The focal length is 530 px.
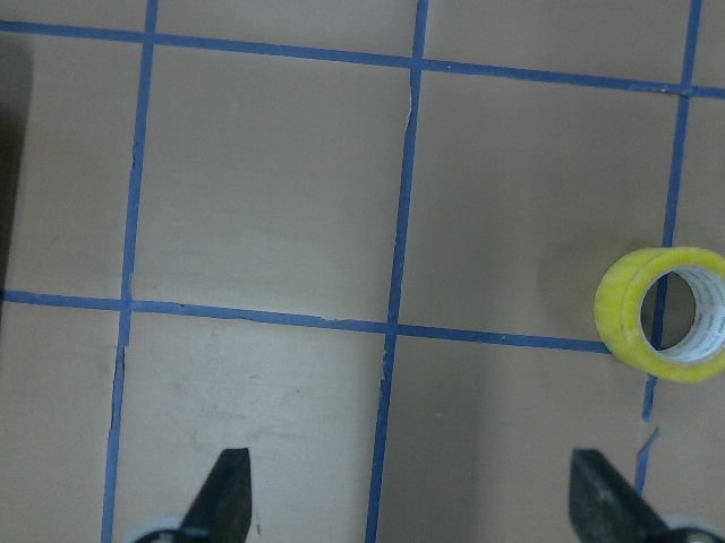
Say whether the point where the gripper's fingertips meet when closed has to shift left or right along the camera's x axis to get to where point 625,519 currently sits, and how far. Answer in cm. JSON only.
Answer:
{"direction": "right", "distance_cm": 4.4}

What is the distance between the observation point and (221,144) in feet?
1.547

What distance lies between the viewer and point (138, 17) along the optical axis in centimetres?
46.8

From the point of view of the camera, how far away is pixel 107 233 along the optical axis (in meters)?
0.472

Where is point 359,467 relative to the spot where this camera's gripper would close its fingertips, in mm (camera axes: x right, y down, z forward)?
(-18, 121, 321)

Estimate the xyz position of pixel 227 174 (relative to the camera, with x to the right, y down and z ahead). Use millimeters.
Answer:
(-124, -89, 472)

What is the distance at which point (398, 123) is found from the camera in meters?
0.473

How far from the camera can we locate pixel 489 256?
0.478m

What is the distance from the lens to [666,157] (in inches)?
18.79

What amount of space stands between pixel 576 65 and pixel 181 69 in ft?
1.161

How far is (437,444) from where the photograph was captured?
0.482 m

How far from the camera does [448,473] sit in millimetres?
482

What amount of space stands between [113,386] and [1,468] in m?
0.129

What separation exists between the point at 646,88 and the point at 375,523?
0.467 m

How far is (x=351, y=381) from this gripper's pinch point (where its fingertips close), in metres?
0.322

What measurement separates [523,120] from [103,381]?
448 mm

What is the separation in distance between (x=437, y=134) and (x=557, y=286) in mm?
177

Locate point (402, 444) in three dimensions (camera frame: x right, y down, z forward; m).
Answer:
(0.034, 0.156, 0.481)

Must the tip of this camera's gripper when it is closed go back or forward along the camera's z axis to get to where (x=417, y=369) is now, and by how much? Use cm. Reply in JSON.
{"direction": "forward", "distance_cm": 31.9}

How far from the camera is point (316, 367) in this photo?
1.569ft

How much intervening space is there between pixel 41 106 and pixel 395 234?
33.7 centimetres

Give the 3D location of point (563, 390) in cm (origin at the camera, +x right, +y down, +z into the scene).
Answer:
(18.2, 10.8, 48.3)
